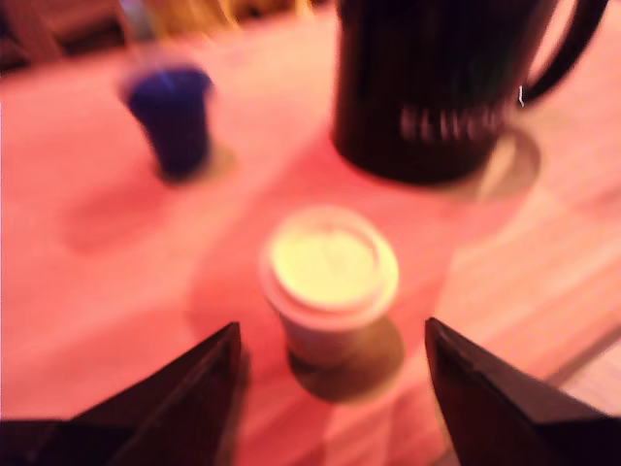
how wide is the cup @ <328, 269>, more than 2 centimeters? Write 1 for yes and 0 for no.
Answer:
1
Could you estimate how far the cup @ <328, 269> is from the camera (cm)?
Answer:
11.3 centimeters.
